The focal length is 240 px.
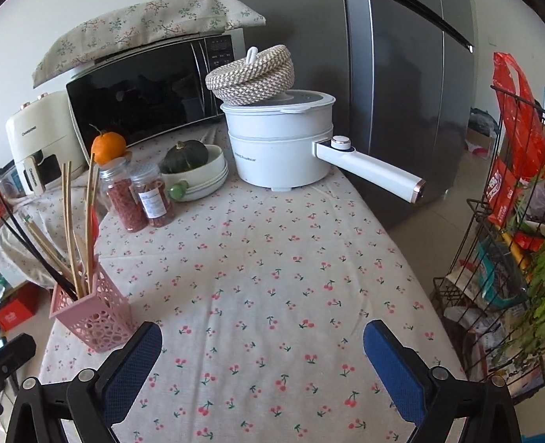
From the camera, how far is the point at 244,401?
0.636 feet

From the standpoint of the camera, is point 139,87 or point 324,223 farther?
point 139,87

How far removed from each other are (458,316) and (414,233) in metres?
0.570

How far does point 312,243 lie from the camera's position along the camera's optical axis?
37.4cm

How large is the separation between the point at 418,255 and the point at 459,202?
0.567 m

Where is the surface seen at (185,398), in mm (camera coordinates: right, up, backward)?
(-93, -185, -194)

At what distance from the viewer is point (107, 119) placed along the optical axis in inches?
18.45

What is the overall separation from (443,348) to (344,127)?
53.5 centimetres

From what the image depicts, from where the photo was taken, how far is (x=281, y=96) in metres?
0.440

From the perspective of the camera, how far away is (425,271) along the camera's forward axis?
676 millimetres

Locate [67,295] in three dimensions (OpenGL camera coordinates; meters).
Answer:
(-0.268, -0.085, -0.221)

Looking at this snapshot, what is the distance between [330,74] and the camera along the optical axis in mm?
531

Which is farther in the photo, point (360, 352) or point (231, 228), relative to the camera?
point (231, 228)

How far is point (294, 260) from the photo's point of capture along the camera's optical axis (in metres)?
0.352

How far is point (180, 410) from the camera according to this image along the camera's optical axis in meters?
0.182

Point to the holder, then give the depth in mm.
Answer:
(91, 311), 202 mm

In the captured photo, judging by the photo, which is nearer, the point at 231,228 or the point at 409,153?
the point at 231,228

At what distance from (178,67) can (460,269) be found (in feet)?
2.537
